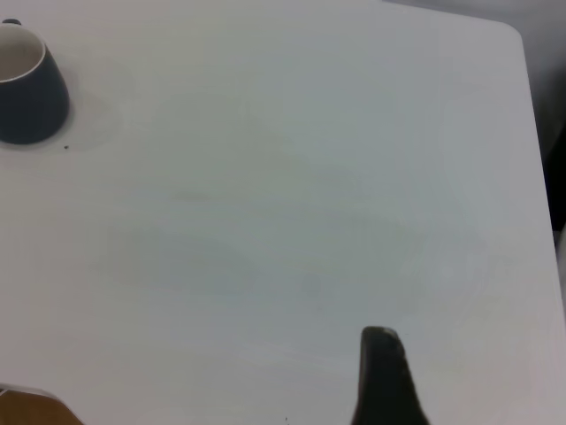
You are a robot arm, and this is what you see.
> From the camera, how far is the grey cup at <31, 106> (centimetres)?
That's 50.4 centimetres.
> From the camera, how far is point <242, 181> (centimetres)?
That's 54.9 centimetres.
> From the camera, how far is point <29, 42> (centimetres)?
That's 50.8 centimetres.
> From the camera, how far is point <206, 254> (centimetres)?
That's 50.7 centimetres.
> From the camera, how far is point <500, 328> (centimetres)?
That's 50.0 centimetres.
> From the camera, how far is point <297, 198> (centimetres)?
That's 54.6 centimetres.
